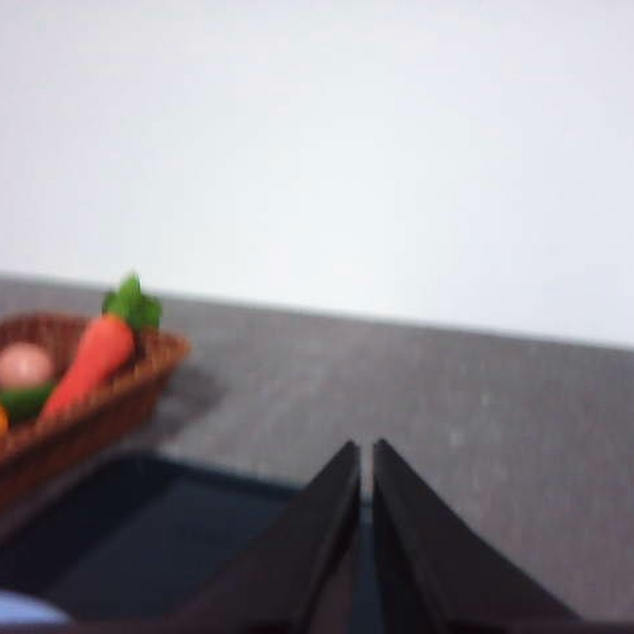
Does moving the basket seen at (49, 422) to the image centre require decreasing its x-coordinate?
No

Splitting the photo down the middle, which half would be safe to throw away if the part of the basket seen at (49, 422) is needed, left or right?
Right

